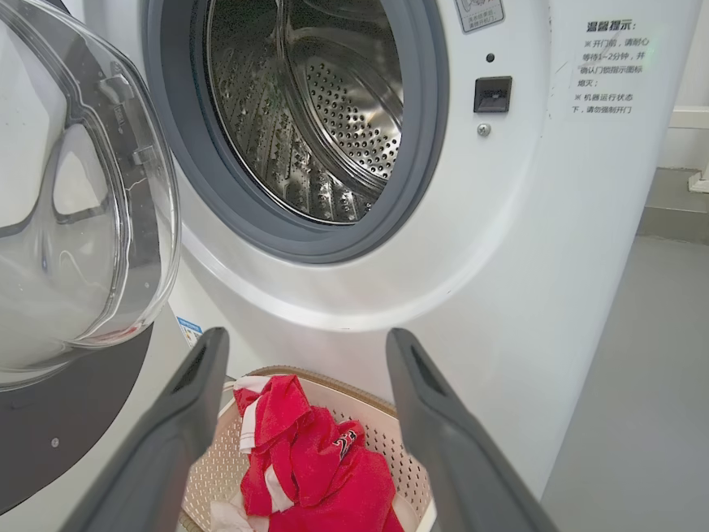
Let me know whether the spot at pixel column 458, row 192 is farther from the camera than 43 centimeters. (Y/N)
N.
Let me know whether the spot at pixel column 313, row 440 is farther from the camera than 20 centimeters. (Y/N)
Y.
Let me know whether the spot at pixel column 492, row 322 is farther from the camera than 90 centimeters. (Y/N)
N.
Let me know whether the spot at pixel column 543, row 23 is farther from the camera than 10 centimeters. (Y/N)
Y.
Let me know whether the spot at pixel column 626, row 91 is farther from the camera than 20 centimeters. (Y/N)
Y.
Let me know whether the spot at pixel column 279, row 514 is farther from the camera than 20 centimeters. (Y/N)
Y.
